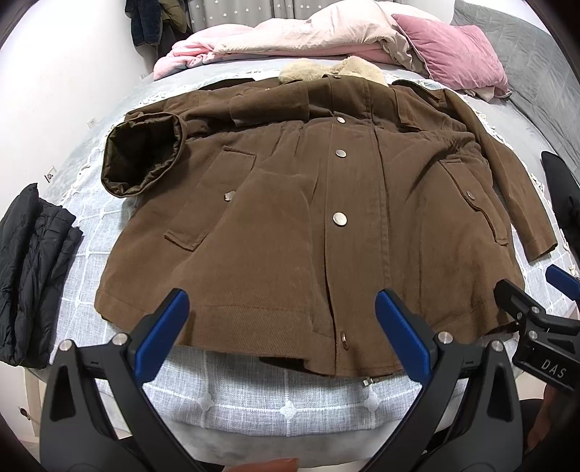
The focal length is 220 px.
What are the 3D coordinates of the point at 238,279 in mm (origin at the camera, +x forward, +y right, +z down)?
(133, -26, 29)

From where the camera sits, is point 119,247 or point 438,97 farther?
point 438,97

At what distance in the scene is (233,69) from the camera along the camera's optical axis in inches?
23.64

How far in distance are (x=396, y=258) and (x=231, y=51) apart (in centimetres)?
88.5

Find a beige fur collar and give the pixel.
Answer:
(334, 71)

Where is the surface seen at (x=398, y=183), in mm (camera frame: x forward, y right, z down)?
(193, 113, -46)

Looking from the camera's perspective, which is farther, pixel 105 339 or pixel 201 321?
pixel 105 339

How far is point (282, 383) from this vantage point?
5.27 inches

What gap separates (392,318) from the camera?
86 millimetres

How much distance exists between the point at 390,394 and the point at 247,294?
0.423ft

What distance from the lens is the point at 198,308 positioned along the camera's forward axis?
121 millimetres

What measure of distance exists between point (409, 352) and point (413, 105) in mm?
355

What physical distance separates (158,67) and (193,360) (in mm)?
1083

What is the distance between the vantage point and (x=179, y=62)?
0.665 meters

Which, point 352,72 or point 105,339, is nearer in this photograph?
point 105,339

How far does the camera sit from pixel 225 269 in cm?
13.7

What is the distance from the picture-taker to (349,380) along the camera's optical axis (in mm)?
129

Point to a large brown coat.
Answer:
(290,225)

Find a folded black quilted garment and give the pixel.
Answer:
(29, 269)

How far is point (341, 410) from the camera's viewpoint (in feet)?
0.384
